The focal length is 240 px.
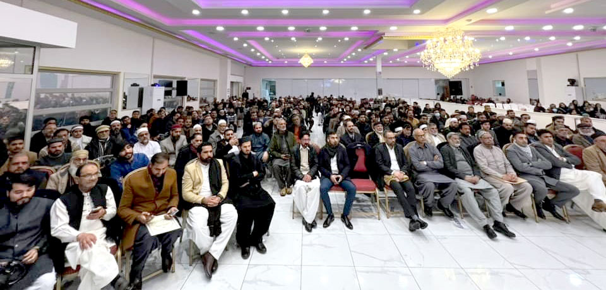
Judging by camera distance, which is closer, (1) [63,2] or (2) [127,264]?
(2) [127,264]

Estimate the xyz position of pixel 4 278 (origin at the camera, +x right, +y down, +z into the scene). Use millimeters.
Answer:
(-1929, 866, 1564)

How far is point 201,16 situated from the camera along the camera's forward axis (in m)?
6.01

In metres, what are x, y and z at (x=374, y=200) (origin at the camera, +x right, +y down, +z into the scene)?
(1.16, 0.91, 3.94)

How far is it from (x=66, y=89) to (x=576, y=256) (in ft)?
29.4

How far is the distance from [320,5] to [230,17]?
2.33 m

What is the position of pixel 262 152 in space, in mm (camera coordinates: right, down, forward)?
(-759, 147, 4520)

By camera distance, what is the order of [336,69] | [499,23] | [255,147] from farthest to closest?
1. [336,69]
2. [499,23]
3. [255,147]

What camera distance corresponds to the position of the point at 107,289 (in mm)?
2088

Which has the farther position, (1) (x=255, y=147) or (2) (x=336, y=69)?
(2) (x=336, y=69)

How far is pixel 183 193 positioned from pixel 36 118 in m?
4.77

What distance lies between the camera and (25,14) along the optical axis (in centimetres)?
294

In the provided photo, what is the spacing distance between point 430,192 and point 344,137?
1785 mm

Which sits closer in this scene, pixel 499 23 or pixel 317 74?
pixel 499 23

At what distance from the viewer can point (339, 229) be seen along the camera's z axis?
3125 mm

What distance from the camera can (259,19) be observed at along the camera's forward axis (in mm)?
6117

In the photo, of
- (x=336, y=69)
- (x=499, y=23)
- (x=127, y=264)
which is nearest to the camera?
(x=127, y=264)

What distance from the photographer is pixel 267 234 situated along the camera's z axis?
9.70 feet

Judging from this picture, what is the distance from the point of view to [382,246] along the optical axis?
2.73m

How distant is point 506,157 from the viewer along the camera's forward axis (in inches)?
140

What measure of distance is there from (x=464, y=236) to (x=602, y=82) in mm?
14364

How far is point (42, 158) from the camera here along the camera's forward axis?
2947 mm

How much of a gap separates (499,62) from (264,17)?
1605cm
